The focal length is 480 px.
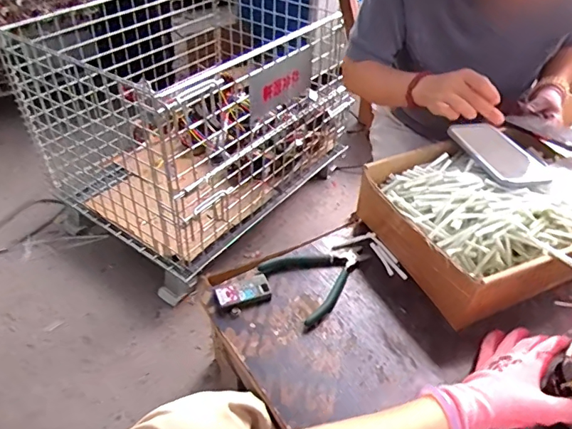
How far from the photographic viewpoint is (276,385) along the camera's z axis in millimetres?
525

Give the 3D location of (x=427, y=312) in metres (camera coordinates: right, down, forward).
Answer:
(0.177, 0.122, 0.595)

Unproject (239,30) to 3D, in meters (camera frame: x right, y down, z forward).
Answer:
(-0.164, -0.647, 1.659)

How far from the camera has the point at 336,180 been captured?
170.9 centimetres

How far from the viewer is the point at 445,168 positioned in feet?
2.201

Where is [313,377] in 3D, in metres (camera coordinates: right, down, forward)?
(0.030, 0.180, 0.531)

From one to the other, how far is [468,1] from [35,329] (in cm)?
124.4

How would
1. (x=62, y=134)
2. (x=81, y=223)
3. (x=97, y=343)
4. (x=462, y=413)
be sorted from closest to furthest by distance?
(x=462, y=413) < (x=97, y=343) < (x=62, y=134) < (x=81, y=223)

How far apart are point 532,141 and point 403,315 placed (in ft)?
1.245

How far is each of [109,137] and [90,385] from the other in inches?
27.63

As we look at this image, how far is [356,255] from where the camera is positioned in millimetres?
658

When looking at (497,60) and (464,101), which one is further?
(497,60)

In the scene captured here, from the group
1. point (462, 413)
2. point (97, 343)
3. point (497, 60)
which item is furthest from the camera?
point (97, 343)

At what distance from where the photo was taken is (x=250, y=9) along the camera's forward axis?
5.079ft

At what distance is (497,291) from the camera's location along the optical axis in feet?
1.814

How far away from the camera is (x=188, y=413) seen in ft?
1.479

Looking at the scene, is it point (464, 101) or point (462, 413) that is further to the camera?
point (464, 101)

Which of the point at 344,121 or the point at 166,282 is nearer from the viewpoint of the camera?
the point at 166,282

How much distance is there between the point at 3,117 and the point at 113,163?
82.5 centimetres

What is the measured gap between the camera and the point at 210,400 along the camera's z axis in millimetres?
465

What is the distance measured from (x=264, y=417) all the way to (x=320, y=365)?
8.9 cm

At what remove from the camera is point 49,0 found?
219.6 centimetres

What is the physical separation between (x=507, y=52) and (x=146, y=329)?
1.040 metres
